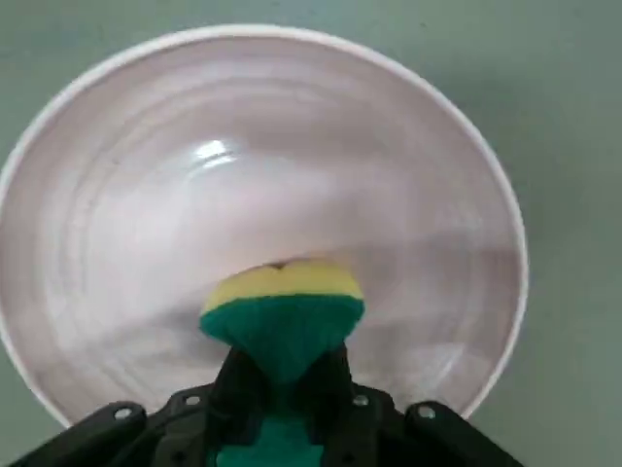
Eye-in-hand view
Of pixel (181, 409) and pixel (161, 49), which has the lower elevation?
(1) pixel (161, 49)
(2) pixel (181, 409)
(1)

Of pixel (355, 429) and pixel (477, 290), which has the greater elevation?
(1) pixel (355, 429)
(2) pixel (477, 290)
(1)

